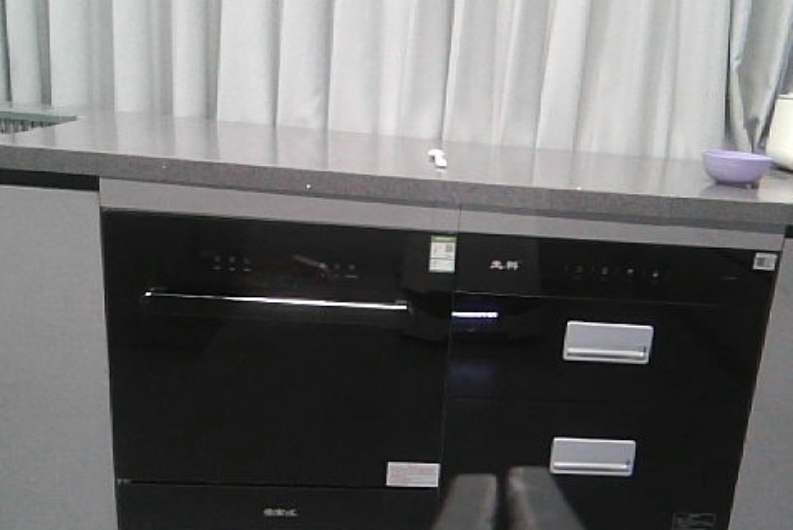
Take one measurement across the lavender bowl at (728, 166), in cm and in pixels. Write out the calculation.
Real size ≈ 11.9 cm
Endpoints: (705, 166), (770, 166)
Size in pixels = 770 − 705 = 65 px
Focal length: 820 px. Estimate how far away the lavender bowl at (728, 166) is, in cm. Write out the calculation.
Depth = focal length × real size ÷ size in pixels = 820 × 11.9 ÷ 65 = 150.1 cm
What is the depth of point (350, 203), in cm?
138.0
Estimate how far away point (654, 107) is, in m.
2.01
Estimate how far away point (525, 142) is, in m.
2.00
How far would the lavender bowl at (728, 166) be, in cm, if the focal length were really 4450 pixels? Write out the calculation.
Depth = focal length × real size ÷ size in pixels = 4450 × 11.9 ÷ 65 = 814.7 cm
